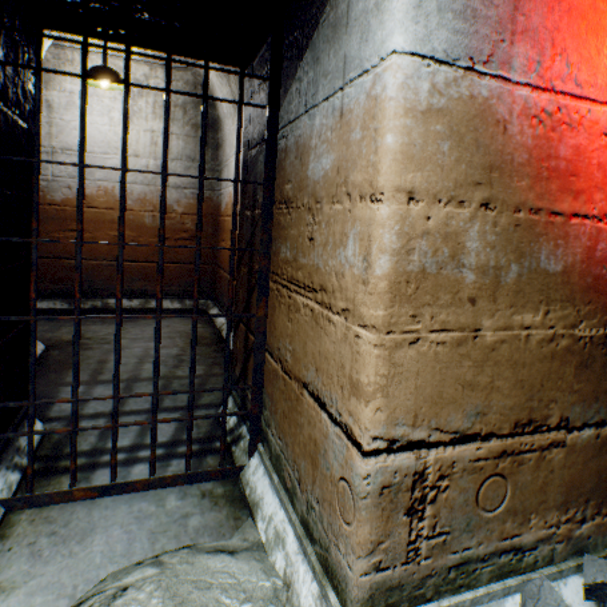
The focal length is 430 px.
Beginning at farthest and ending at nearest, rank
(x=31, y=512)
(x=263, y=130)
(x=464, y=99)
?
(x=263, y=130)
(x=31, y=512)
(x=464, y=99)

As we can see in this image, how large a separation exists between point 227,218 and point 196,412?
8.91 ft

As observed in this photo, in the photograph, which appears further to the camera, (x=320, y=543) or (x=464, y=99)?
(x=320, y=543)

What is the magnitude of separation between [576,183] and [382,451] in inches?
36.9

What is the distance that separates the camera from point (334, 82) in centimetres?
126

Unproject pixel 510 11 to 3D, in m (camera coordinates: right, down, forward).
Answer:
(0.54, -0.76, 1.01)

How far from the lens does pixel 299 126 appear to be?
1.57 meters

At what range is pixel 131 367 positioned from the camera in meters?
3.49

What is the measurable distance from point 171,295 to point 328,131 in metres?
4.81

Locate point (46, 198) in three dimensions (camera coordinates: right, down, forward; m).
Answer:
(-3.03, -1.27, 5.04)

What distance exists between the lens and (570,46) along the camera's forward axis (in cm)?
109

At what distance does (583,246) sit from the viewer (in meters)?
1.24

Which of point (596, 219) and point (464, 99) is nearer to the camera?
point (464, 99)

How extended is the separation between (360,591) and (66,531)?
1.17 m

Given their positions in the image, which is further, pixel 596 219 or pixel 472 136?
pixel 596 219

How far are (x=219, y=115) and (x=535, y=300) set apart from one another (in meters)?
4.88

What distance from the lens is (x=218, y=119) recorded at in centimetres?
526

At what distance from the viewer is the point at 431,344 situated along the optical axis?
43.8 inches

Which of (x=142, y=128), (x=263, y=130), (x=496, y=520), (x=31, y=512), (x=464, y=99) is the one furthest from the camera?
(x=142, y=128)

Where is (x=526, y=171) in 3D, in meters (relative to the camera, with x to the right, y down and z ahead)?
(0.61, -0.36, 1.12)

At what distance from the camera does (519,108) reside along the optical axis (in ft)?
3.52

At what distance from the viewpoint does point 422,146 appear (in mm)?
999

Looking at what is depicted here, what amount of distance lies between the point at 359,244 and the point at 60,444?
202cm
